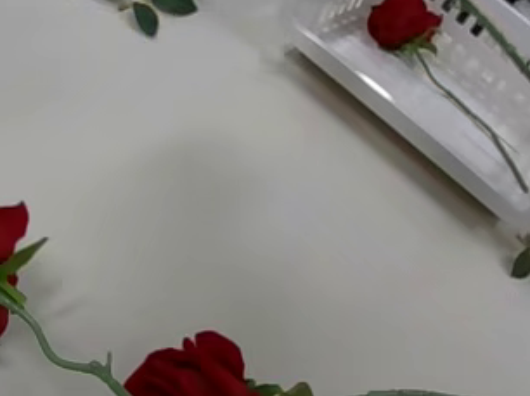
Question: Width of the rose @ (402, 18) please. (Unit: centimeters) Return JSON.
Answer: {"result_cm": 7.3}

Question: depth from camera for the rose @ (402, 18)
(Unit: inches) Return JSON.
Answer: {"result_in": 32.0}

